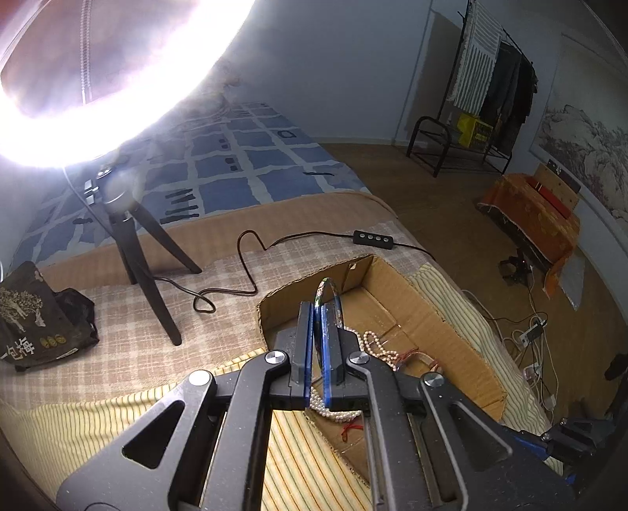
(1) What depth would a depth sensor at the camera report for the black tripod? Give it in millimeters. No need to be exact. Answer in JSON.
Solution: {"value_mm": 186}
(2) Estimate the camera's range to the open cardboard box at (418, 320). Give it in millimeters. No need to be exact. Answer in JSON.
Solution: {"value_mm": 263}
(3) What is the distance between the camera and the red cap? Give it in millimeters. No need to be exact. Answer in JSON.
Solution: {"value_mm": null}
